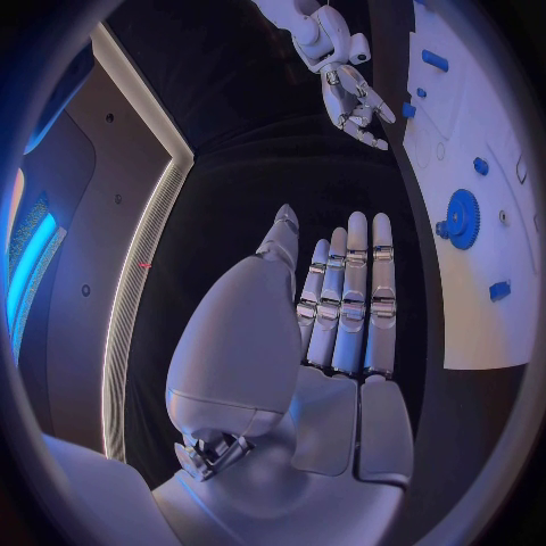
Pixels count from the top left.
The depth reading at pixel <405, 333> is 39.1 centimetres.
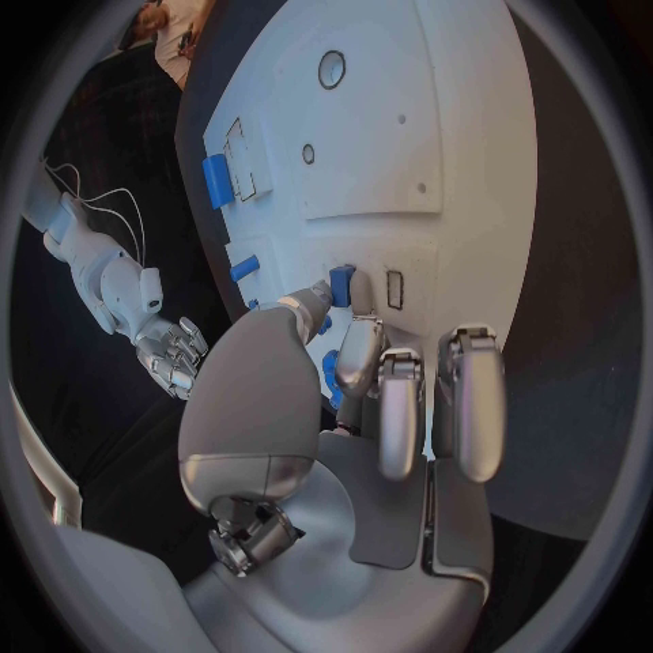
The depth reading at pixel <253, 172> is 14.7 centimetres.
